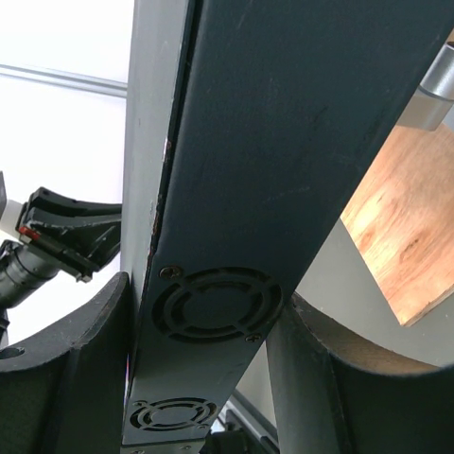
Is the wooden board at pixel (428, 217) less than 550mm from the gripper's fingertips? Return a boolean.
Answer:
true
